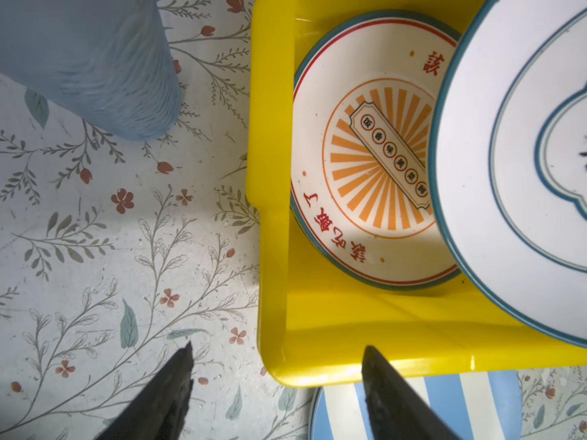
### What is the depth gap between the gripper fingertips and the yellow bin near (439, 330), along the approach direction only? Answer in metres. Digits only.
0.038

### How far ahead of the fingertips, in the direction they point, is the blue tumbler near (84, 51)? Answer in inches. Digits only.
1.7

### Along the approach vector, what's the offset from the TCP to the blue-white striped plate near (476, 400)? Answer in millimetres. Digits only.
72

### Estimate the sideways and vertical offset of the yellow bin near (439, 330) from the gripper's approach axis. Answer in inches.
right 3.8; down 1.2

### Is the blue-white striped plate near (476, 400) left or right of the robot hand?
right

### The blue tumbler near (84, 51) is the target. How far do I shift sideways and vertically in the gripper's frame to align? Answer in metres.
left 0.066; up 0.099

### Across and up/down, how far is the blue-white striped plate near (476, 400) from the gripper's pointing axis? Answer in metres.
right 0.190; down 0.157

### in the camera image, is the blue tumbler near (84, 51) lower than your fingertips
no

